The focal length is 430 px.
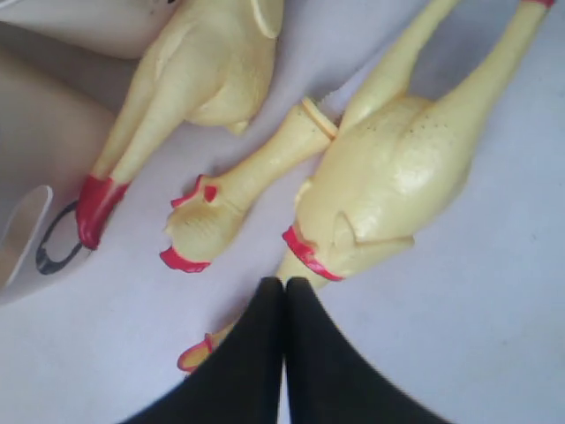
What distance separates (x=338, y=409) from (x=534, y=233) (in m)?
0.29

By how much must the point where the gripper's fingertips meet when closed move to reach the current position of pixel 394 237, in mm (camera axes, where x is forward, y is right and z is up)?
(134, 64, 6)

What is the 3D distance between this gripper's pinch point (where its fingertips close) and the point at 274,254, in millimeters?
217

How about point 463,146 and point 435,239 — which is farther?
point 435,239

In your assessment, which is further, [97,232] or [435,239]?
[435,239]

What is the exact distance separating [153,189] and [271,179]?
10.6 cm

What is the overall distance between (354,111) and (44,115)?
178 mm

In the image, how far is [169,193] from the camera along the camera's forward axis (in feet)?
1.15

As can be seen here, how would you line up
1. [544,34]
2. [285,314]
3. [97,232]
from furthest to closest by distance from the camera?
[544,34]
[97,232]
[285,314]

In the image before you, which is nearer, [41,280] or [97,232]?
[97,232]

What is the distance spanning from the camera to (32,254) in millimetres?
276

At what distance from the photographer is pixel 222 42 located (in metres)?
0.26

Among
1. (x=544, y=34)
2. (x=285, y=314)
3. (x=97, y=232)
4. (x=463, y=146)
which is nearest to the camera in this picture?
(x=285, y=314)

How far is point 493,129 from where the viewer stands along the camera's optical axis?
30.2 cm

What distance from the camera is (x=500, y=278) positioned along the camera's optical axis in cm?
30.6

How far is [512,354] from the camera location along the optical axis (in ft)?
1.01

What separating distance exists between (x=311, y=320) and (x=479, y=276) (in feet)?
0.84

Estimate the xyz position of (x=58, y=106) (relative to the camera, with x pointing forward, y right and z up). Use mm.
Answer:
(258, -131, 50)

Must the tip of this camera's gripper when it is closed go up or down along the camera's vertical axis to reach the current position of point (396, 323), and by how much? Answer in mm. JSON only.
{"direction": "down", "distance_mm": 65}

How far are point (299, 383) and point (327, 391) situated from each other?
1.1cm

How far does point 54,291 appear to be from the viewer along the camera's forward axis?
0.38 meters

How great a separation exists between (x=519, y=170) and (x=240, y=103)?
19.5 centimetres

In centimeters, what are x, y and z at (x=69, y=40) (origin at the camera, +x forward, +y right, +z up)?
(27.1, -13.1, 9.3)

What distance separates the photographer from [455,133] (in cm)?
22.3

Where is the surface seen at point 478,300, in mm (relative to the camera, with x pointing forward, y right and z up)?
(309, 139, -77)

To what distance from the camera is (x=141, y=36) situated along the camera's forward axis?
0.30 m

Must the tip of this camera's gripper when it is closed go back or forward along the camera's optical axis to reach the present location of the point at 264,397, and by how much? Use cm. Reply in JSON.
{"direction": "back", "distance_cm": 5.4}
